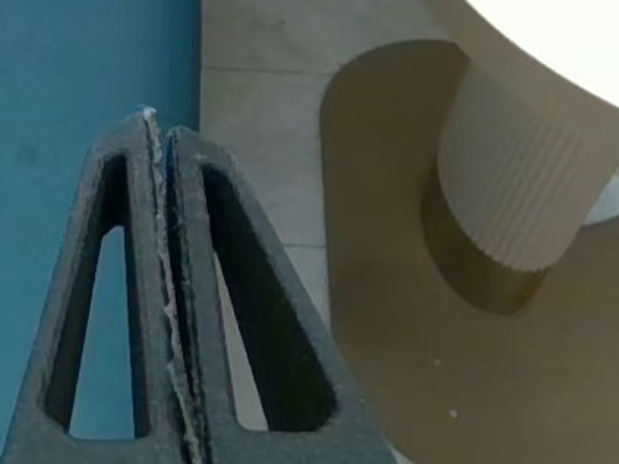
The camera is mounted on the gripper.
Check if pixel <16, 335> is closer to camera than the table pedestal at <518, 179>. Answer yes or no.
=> yes
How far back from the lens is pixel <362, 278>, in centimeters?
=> 118.9 centimeters
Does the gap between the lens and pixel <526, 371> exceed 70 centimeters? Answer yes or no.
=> yes
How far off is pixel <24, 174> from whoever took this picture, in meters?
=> 0.691 meters
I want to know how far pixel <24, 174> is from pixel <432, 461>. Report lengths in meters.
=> 0.572 meters
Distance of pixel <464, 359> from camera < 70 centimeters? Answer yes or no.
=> no
